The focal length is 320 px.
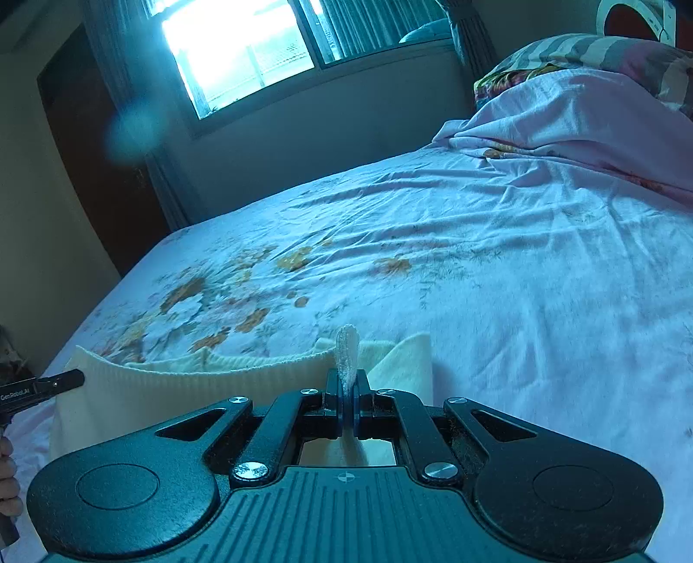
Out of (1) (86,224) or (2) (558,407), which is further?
(1) (86,224)

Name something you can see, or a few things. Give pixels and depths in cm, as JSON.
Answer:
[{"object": "dark door", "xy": [95, 143], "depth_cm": 163.2}, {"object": "bed sheet", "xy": [476, 269], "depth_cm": 35.0}]

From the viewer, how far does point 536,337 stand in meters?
0.24

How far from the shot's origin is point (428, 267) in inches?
15.18

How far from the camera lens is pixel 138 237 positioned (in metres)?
2.05

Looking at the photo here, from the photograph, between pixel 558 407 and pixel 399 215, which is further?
pixel 399 215

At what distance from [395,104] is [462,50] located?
19.20 inches

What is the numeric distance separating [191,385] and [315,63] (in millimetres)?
1864

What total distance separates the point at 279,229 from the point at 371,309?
0.44 m

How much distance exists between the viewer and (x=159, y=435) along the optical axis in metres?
0.07

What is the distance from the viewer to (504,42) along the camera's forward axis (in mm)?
1129

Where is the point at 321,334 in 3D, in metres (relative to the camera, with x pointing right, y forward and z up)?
(-0.027, 0.357, -0.039)

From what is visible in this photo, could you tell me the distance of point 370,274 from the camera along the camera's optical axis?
422 millimetres

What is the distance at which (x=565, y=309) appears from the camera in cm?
25.3

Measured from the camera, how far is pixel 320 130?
1.59 meters

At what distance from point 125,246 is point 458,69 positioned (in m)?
2.60

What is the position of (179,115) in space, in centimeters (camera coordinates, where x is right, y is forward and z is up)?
(-103.0, 158.0, 113.7)
